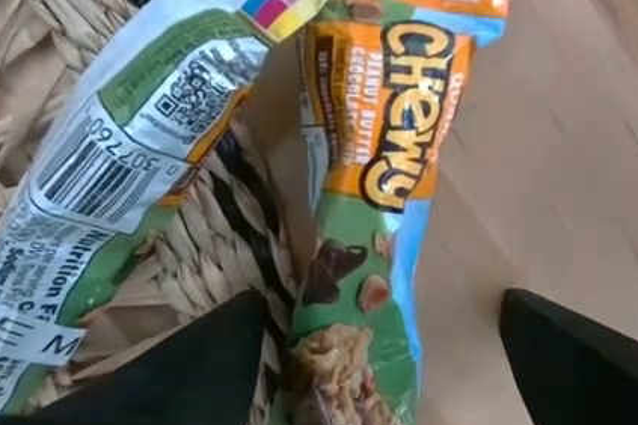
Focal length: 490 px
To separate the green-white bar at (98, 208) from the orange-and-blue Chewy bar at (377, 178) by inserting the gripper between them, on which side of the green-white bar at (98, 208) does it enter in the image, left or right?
Right
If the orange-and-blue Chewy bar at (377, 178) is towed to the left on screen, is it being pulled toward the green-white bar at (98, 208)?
Yes
